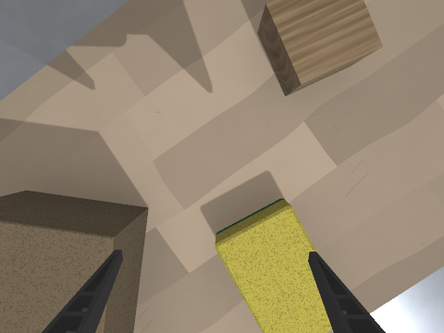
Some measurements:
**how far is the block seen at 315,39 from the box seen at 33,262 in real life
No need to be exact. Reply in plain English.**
The Euclidean distance from the box seen at 33,262 to the block seen at 315,39 measures 22cm.

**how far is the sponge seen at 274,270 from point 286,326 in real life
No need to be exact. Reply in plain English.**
The Euclidean distance from point 286,326 to the sponge seen at 274,270 measures 4cm.

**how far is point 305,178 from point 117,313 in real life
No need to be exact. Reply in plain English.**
The Euclidean distance from point 117,313 to point 305,178 measures 17cm.

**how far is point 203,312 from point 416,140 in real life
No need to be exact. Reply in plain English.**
The Euclidean distance from point 416,140 to point 203,312 measures 23cm.

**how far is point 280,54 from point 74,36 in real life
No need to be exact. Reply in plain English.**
The Euclidean distance from point 74,36 to point 280,54 measures 17cm.

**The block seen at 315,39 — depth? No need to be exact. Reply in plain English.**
Seen from the camera, the block seen at 315,39 lies at a depth of 20cm.

